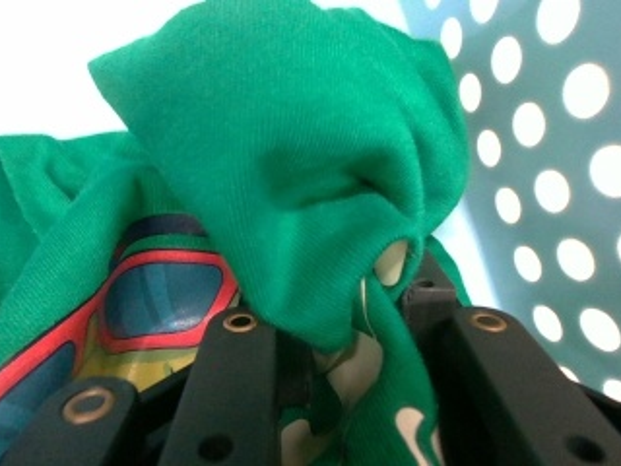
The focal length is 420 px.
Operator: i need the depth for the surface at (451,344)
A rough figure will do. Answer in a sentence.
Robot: Seen from the camera, the surface at (451,344) lies at a depth of 7 centimeters.
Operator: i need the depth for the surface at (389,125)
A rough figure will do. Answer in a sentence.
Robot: Seen from the camera, the surface at (389,125) lies at a depth of 7 centimeters.
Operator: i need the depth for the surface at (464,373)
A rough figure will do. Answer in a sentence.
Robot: Seen from the camera, the surface at (464,373) lies at a depth of 7 centimeters.
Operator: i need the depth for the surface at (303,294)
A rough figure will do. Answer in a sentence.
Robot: Seen from the camera, the surface at (303,294) lies at a depth of 7 centimeters.
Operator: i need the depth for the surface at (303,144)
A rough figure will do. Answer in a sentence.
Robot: Seen from the camera, the surface at (303,144) lies at a depth of 7 centimeters.
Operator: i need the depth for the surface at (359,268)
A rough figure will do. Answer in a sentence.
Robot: Seen from the camera, the surface at (359,268) lies at a depth of 7 centimeters.
